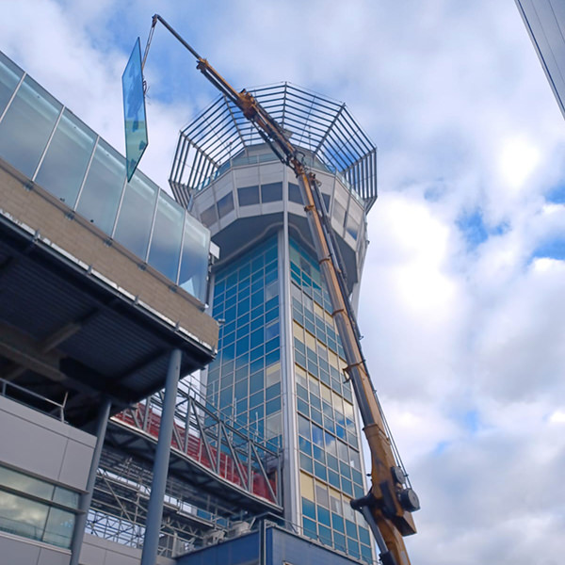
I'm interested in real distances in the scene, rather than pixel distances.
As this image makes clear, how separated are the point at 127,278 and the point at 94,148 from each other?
423 centimetres

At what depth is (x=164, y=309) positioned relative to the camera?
58.3 feet

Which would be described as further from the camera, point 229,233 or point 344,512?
point 229,233

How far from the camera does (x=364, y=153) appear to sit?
5669 cm

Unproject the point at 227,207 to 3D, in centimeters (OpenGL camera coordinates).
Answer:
(-500, 679, -5362)

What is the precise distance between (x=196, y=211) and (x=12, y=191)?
136 ft

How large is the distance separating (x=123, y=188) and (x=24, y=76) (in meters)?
4.09

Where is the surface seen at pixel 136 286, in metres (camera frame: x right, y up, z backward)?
(-4.24, -0.12, -17.11)

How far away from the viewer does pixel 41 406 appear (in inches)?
750

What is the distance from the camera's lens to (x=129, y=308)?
55.1ft

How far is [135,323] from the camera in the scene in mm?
17203

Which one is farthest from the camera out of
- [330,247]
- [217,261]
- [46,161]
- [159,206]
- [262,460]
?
[217,261]

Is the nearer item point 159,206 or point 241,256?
point 159,206

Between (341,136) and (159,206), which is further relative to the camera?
(341,136)

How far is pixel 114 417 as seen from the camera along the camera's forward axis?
2544cm

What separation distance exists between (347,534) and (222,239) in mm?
27797

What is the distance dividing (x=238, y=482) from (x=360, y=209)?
31.9 m

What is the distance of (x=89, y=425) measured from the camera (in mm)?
19047

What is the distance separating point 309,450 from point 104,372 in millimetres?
21784

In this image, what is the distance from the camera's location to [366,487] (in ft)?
136

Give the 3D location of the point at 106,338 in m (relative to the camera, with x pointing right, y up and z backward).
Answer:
(-5.18, -1.65, -17.45)

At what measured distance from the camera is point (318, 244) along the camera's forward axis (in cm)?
2752

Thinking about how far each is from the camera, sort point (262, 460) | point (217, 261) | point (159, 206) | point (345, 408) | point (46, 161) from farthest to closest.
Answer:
point (217, 261), point (345, 408), point (262, 460), point (159, 206), point (46, 161)
